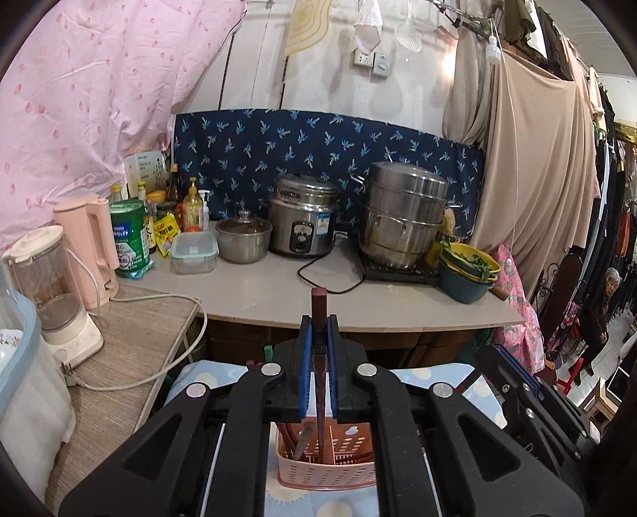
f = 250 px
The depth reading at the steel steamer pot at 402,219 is 27.2 inches.
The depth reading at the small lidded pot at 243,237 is 28.2 inches.
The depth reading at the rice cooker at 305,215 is 30.1 inches.
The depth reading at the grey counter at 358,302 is 25.8 inches.
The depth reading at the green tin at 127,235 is 19.9 inches.
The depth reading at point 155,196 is 30.0 inches.
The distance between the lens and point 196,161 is 36.8 inches.
